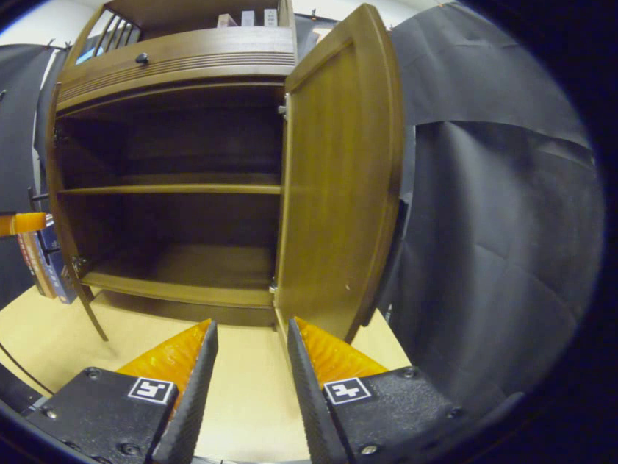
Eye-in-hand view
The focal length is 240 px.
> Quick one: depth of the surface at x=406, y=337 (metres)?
0.857
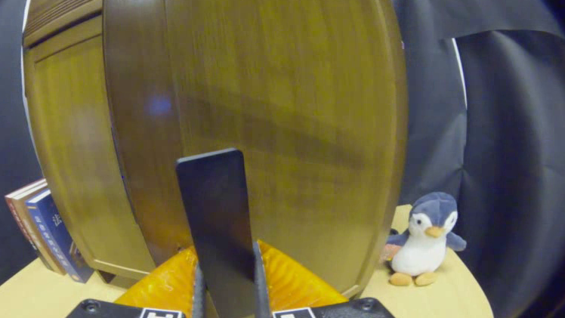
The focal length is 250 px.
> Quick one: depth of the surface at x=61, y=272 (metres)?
0.372
